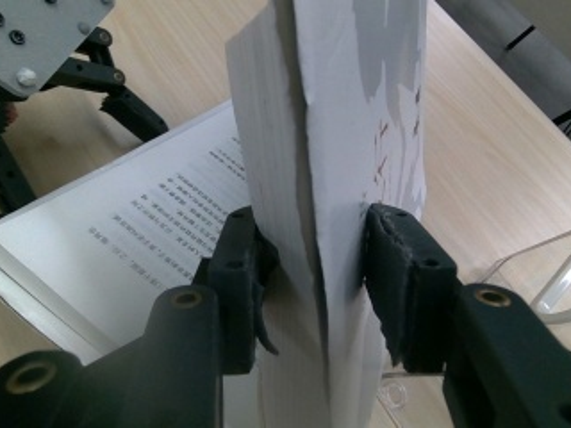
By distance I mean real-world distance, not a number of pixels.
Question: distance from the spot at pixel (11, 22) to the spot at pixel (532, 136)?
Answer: about 0.425 metres

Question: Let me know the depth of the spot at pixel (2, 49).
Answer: about 0.134 metres

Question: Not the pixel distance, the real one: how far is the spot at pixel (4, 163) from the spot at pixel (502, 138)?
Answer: about 0.393 metres

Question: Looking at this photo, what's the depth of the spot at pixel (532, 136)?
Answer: about 0.386 metres

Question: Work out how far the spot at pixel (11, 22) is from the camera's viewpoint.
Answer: about 0.136 metres

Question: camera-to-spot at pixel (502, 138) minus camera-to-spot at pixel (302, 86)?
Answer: about 0.300 metres

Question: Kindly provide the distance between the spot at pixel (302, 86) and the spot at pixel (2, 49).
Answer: about 0.125 metres

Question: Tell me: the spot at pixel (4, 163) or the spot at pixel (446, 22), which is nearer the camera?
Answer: the spot at pixel (4, 163)

